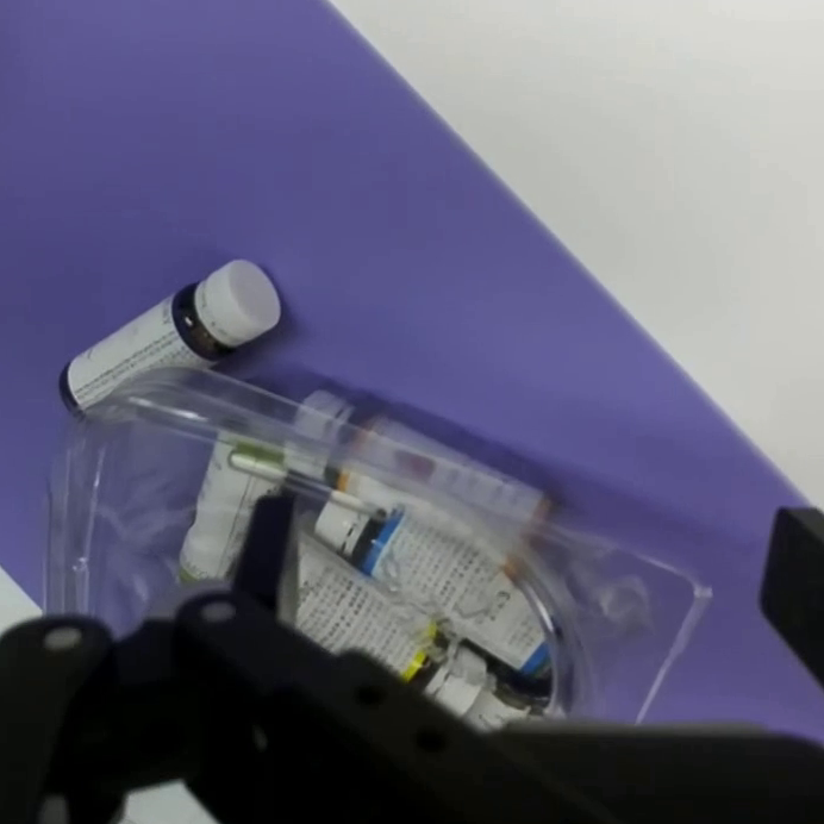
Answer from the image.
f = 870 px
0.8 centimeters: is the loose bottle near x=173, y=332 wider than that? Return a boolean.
true

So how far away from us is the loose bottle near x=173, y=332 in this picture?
25.0 centimeters

